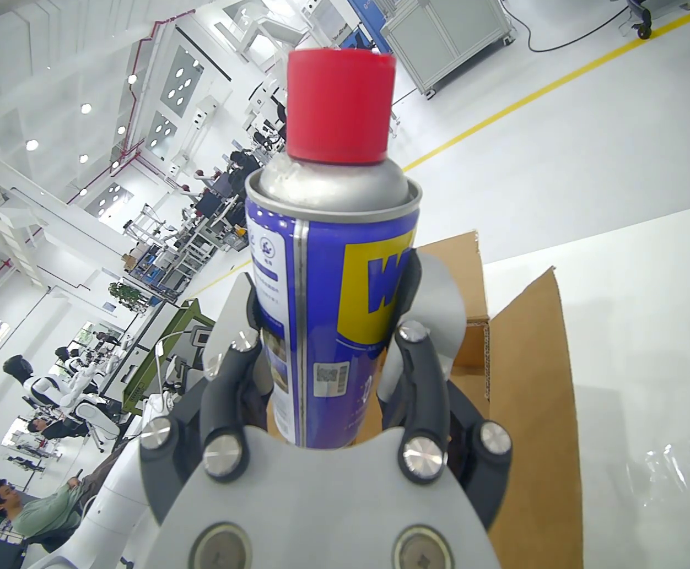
Input: Is the point at (569, 197) or is the point at (341, 85) the farther one from the camera?
Output: That's the point at (569, 197).
Input: Is the point at (453, 182) or is the point at (330, 23) the farther one from the camera?
Output: That's the point at (330, 23).
Input: Is the point at (236, 235) or is the point at (343, 433) the farther one from the camera?
Output: That's the point at (236, 235).
Input: What distance separates the point at (341, 85) from the point at (255, 222)?
Output: Around 0.04 meters.
Input: Camera-to-point at (255, 222) range?
Output: 0.08 meters, roughly.
Input: Give the 3D distance separating the point at (236, 235) and the point at (453, 182).
Output: It's about 4.48 meters.
Input: Between the point at (343, 433) and the point at (569, 197), how far is it?
Output: The distance is about 1.62 meters.
